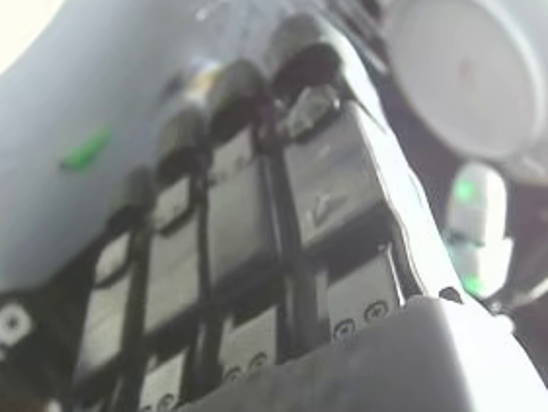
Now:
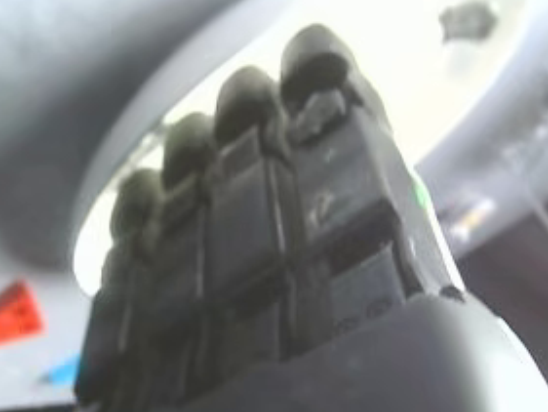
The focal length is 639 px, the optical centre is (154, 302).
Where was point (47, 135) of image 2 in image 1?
out of view
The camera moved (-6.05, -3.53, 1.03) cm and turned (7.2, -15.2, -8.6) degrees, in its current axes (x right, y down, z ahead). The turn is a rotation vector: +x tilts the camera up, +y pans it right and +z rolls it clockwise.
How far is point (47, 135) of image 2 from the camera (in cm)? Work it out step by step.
Match in image 1: out of view, so can't triangulate
Depth by eye ≈ 19.7 cm
